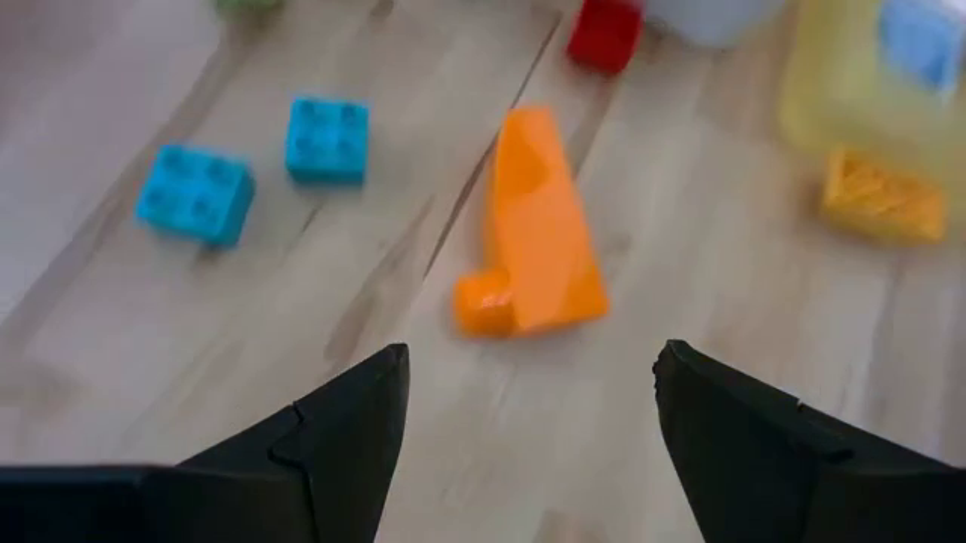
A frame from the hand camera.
> In pixel coordinates with the origin at the top-left and y increasing downward, which has the smaller y value: the small blue four-stud block at (199, 187) or the red block at (606, 36)?
A) the small blue four-stud block
B) the red block
B
> If this photo were mirrored by mistake, on which side of the yellow block at (880, 202) would the red block at (606, 36) appear, right or left?
A) left
B) right
B
> With x counting up from the image's left edge, would assigning the yellow block at (880, 202)'s x to the red block at (606, 36) by mistake give an x that is too large or too small?
A) too large
B) too small
A
> Which is safer from a crop that removes the top part of the photo, the yellow block at (880, 202) or the red block at (606, 36)?
A) the yellow block
B) the red block
A
